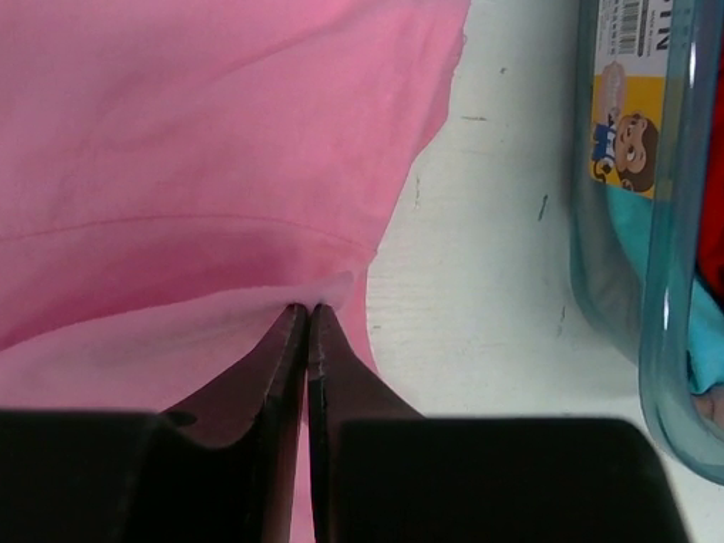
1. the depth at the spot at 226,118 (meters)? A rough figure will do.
Roughly 0.20 m
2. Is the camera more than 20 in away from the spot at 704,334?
No
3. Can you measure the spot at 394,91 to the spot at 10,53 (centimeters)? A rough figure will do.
Roughly 14 cm
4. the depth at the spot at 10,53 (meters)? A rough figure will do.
Roughly 0.17 m
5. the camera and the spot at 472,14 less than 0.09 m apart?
No
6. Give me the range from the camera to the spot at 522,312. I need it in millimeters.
Roughly 272 mm
